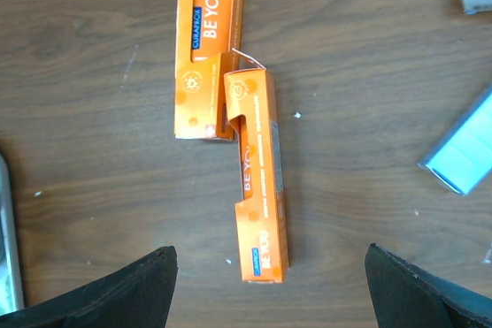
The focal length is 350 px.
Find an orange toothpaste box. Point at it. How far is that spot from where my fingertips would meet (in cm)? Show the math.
Where the fingertips would meet: at (270, 253), depth ≈ 14.9 cm
Orange toothpaste box: at (208, 24), depth ≈ 26.1 cm
Forward = object depth − fingertip depth = 26.1 − 14.9 = 11.2 cm
Right of the fingertips ≈ -4.8 cm
Down from the fingertips ≈ -15.9 cm
Straight-line distance = √(forward² + right² + down²) = √(11.2² + (-4.8)² + (-15.9)²) = 20.0 cm
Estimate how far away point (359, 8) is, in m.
0.258
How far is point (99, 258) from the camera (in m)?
0.346
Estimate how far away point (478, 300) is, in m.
0.086
